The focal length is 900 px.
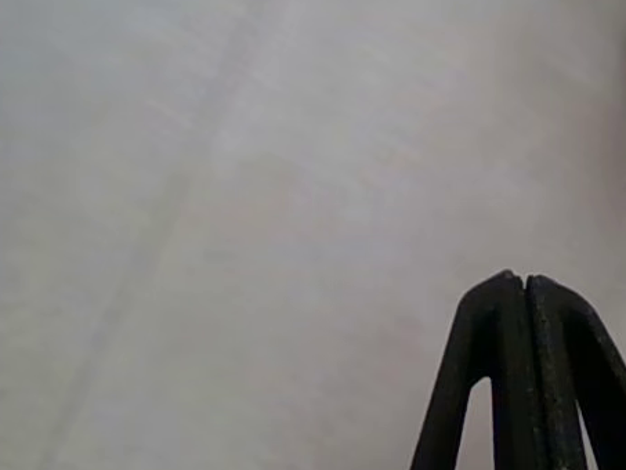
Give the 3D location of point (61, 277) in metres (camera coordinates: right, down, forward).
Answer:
(-0.127, 0.023, 0.484)

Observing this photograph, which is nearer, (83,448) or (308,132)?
(308,132)

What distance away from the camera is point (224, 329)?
0.471 m

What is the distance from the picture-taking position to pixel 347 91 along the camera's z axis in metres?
0.390

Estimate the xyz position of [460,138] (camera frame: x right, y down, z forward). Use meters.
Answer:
(0.063, -0.041, 0.385)

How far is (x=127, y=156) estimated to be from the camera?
1.436ft

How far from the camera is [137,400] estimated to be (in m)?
0.510

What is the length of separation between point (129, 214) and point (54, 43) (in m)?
0.083

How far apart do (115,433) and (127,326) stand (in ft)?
0.258

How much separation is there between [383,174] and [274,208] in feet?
0.184

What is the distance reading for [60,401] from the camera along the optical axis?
526 mm

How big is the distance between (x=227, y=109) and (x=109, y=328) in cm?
14.9

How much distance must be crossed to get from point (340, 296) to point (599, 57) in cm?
16.7

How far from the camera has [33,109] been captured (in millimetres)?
440

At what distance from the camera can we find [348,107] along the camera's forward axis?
0.394 m

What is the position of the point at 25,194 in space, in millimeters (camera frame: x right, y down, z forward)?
(-137, -18, 465)

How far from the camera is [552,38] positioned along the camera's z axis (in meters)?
0.354

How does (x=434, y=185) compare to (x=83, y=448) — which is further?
(x=83, y=448)

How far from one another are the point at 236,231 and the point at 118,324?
95 millimetres

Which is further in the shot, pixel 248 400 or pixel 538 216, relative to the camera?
pixel 248 400

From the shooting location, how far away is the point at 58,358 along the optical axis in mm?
511
